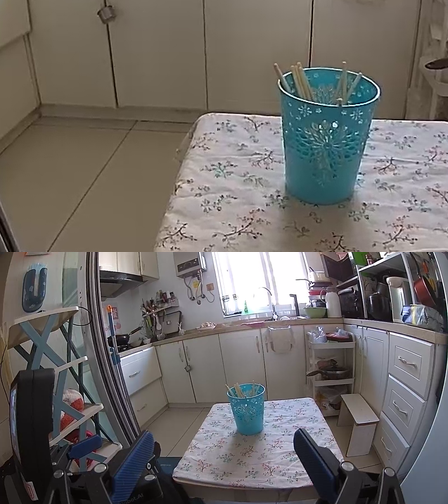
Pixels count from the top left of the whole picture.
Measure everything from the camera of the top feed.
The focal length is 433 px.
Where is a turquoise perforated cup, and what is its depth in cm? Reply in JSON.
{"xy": [329, 137], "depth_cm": 52.7}
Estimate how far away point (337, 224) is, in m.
0.552
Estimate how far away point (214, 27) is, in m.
1.460
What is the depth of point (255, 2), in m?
1.398
